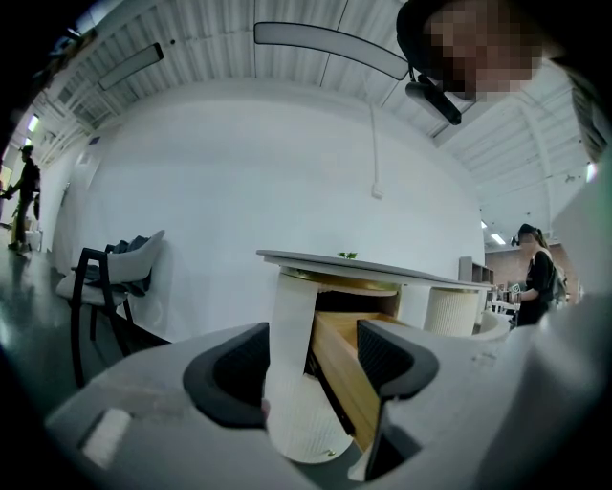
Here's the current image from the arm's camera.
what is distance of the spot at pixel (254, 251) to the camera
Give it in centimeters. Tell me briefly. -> The spot at pixel (254, 251) has a depth from the camera of 73.0 centimeters.
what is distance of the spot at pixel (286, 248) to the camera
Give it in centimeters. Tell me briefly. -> The spot at pixel (286, 248) has a depth from the camera of 76.1 centimeters.
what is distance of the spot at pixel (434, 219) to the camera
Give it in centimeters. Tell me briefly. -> The spot at pixel (434, 219) has a depth from the camera of 100.2 centimeters.
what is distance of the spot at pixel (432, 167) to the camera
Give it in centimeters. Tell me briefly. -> The spot at pixel (432, 167) has a depth from the camera of 110.1 centimeters.
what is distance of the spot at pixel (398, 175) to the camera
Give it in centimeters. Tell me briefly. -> The spot at pixel (398, 175) has a depth from the camera of 97.4 centimeters.
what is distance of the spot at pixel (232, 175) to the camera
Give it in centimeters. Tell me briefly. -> The spot at pixel (232, 175) has a depth from the camera of 75.0 centimeters.
